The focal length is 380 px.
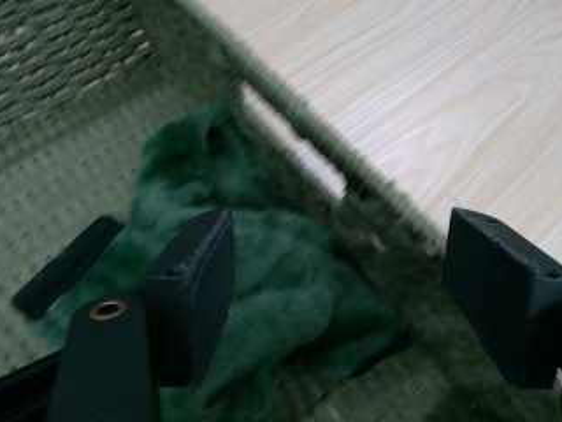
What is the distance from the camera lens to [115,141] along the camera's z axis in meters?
0.29

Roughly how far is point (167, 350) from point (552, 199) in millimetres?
282

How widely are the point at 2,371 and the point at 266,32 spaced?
0.31 meters

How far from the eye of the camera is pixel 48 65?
11.04 inches

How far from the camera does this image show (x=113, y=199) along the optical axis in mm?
266

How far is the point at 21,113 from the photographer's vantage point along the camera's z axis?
29.4cm

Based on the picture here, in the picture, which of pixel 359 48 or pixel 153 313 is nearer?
pixel 153 313

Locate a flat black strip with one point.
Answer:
(67,268)

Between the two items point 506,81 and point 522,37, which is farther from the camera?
point 522,37

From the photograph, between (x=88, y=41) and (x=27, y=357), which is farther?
(x=88, y=41)

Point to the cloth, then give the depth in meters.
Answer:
(287, 271), 0.166 meters

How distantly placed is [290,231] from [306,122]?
5.2 cm

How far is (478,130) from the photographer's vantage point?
11.14 inches

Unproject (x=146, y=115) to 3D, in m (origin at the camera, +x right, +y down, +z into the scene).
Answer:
(-0.102, -0.073, 0.297)

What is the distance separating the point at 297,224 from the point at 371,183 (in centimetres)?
5.3

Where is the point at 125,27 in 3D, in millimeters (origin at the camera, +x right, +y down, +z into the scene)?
(-115, -137, 291)

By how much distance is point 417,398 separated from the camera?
20.2 centimetres

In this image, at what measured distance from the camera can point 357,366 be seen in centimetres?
17.2

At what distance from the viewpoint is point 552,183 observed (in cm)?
26.0
